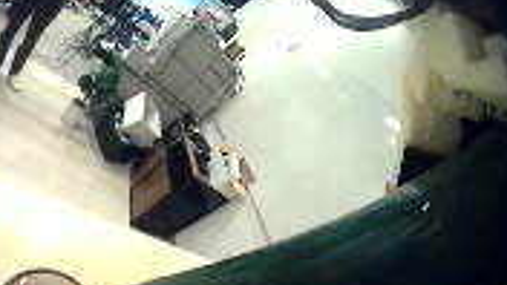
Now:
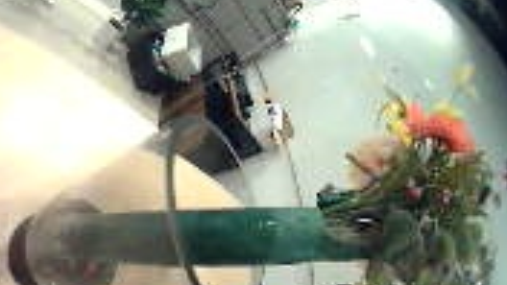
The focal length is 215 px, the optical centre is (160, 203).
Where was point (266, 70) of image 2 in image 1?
[222, 121]
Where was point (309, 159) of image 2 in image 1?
[268, 203]
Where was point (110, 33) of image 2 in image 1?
[76, 110]
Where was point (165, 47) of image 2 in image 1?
[125, 119]
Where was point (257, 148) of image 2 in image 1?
[222, 199]
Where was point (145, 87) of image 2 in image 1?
[113, 158]
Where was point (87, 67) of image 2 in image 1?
[56, 149]
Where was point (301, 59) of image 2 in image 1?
[252, 104]
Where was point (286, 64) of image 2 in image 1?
[240, 112]
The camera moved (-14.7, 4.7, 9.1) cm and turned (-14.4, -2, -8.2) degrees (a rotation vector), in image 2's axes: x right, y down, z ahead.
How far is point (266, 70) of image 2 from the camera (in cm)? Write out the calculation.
Match in image 1: (222, 121)
Lens distortion: too large to triangulate
Depth by eye ≈ 168.9 cm
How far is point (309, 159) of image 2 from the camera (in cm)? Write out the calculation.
Match in image 1: (268, 203)
Lens distortion: too large to triangulate
Depth by eye ≈ 121.1 cm
